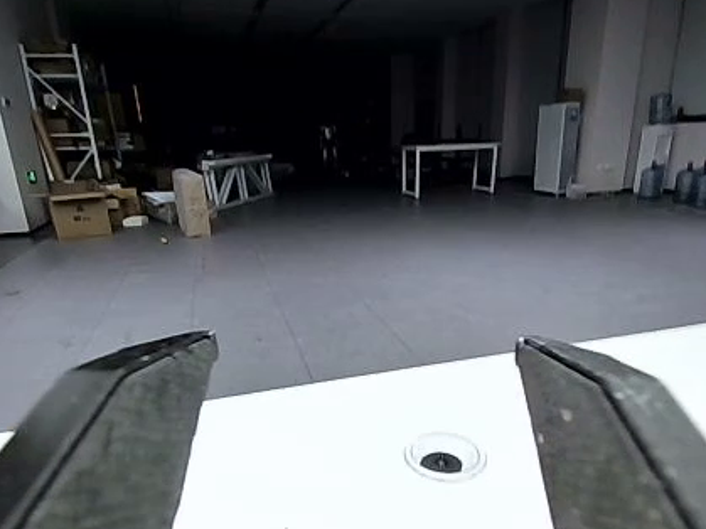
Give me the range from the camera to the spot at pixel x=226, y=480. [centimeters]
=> 34.2 centimeters.
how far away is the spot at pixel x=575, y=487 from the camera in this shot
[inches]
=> 2.7 inches.
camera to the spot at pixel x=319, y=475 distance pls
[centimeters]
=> 34.2 centimeters.
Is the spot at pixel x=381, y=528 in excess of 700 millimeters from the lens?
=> Nope.
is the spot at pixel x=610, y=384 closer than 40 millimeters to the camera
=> Nope.
